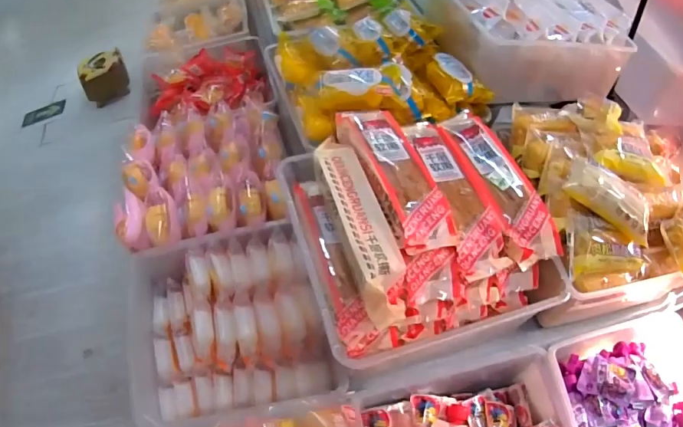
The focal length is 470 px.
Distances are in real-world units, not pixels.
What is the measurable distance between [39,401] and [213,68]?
1.313 m

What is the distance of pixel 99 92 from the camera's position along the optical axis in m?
2.205

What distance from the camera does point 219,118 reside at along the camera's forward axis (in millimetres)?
857

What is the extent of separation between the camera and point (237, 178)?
2.475 feet

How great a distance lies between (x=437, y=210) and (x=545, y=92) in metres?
0.371

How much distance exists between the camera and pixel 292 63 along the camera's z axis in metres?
0.738

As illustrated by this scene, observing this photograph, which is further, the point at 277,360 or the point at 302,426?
the point at 277,360

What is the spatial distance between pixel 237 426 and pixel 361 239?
255 mm

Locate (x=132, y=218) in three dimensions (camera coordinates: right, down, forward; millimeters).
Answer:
(-328, -2, 695)

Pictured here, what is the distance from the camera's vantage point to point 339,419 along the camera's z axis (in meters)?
0.502

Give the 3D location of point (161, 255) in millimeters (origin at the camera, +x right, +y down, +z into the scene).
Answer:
(-284, 60, 704)

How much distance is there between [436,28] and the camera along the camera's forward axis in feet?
2.599

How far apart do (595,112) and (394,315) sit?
0.452 meters

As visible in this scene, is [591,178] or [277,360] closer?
[591,178]

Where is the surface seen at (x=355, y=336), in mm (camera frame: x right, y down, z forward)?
(16, 136, 511)

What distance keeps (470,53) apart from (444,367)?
1.577 feet

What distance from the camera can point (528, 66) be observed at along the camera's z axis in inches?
26.39

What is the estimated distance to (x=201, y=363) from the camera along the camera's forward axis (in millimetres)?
662

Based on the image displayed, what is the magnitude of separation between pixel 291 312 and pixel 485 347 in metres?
0.282

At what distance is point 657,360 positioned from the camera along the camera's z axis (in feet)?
2.237
